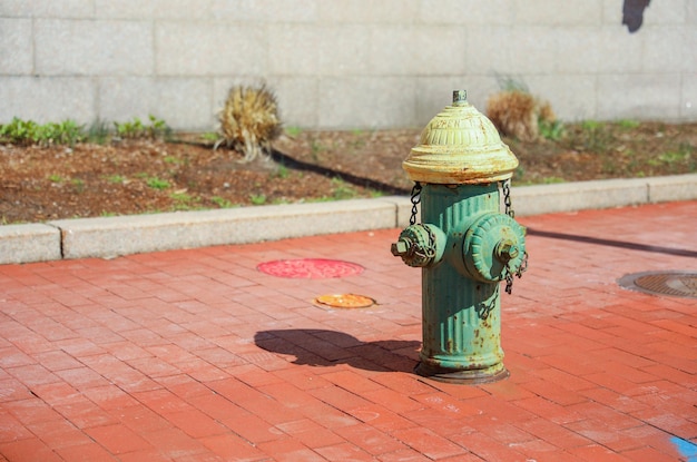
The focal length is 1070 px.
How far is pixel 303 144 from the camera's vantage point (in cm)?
1214

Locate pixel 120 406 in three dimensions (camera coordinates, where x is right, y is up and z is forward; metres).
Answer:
(-1.07, -0.83, 5.03)

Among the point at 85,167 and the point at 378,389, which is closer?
the point at 378,389

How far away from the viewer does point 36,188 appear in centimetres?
929

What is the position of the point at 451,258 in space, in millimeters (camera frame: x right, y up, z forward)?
(511, -138, 5289)

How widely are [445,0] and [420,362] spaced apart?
28.2 feet

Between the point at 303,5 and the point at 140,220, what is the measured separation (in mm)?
5018

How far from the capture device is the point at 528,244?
352 inches

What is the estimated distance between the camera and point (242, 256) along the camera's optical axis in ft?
27.6

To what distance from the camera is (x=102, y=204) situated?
9102 mm

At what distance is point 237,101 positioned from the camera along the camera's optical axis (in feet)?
36.0

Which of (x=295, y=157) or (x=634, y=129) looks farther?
(x=634, y=129)

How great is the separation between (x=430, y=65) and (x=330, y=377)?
8.48 m

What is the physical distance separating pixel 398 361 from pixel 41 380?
187 cm

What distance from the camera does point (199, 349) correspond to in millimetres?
5977

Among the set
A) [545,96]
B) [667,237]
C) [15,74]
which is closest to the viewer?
[667,237]

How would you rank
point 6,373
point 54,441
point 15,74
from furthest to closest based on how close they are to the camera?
point 15,74, point 6,373, point 54,441

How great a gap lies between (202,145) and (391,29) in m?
3.03

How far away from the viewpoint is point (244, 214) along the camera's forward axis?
8.91 m

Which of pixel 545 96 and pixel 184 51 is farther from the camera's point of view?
pixel 545 96

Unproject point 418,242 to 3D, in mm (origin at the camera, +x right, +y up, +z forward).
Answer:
(340, -54, 5211)

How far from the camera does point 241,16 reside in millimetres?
12258

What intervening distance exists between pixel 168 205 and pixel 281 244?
113 cm
